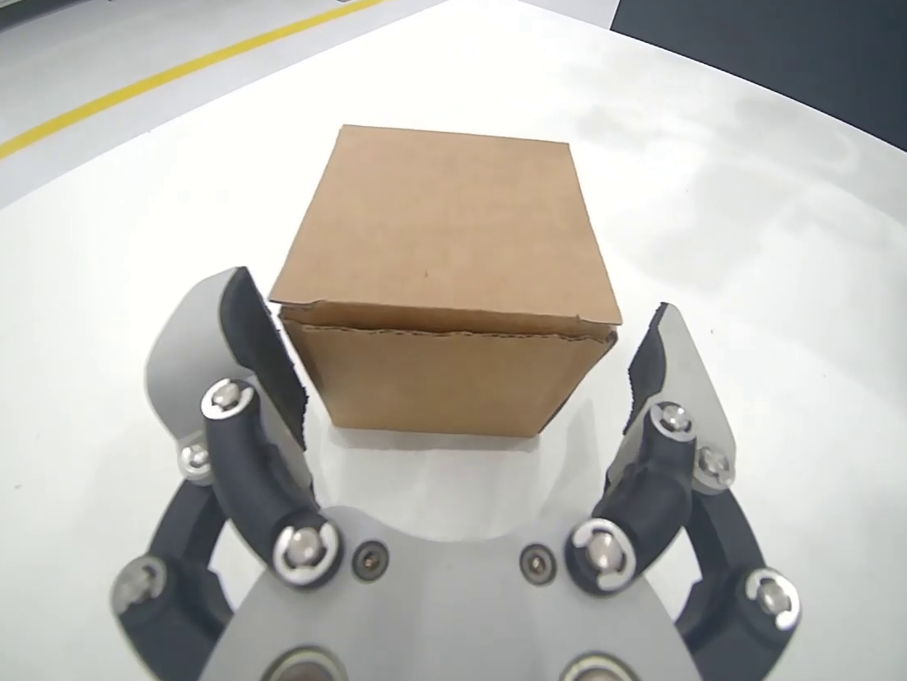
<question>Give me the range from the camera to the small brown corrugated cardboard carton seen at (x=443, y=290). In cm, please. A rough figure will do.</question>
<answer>roughly 9 cm</answer>
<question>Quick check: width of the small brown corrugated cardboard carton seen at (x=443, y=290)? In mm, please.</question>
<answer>roughly 81 mm</answer>
